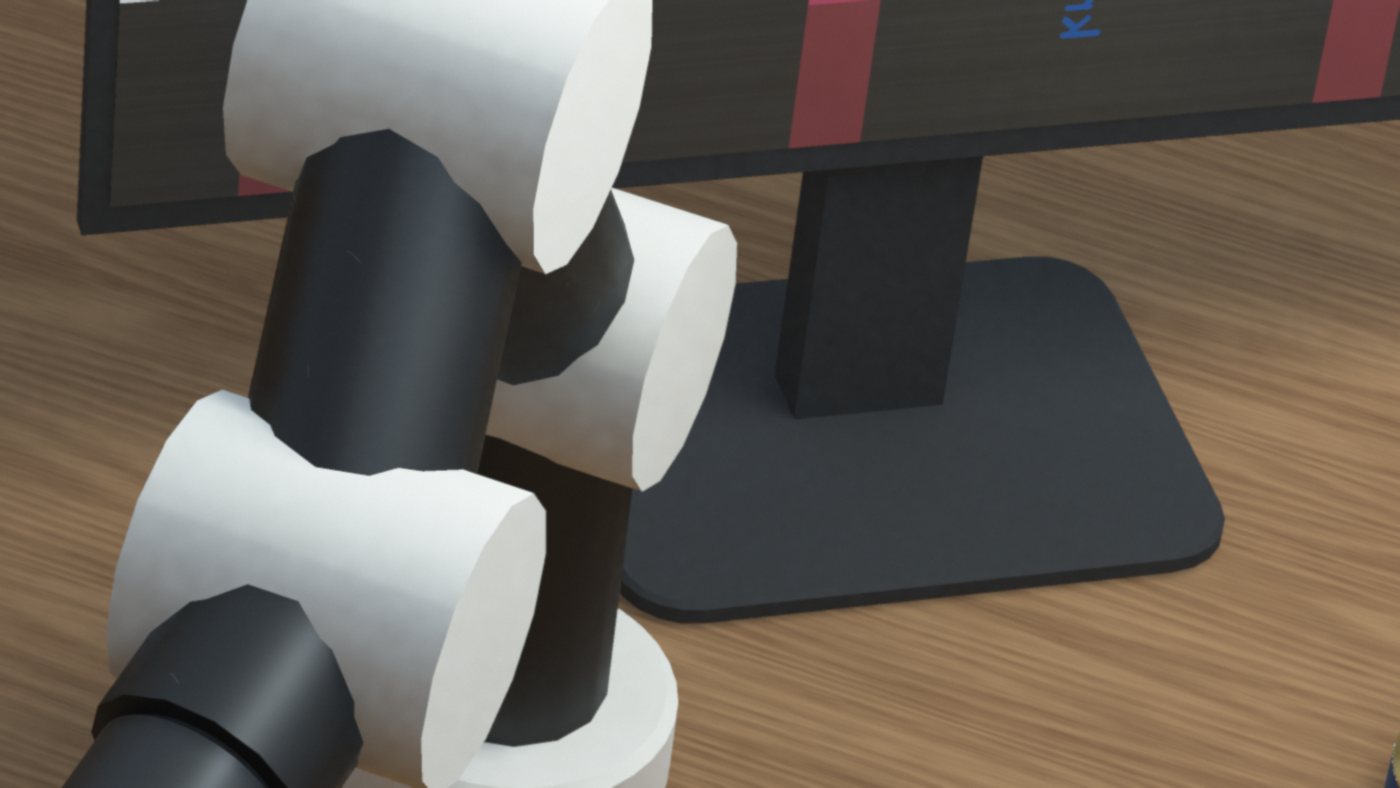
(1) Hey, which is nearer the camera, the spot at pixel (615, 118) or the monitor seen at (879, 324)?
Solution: the spot at pixel (615, 118)
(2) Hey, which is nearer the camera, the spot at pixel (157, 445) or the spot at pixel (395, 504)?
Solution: the spot at pixel (395, 504)
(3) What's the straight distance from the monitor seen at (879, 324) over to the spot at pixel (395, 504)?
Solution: ~1.7 ft
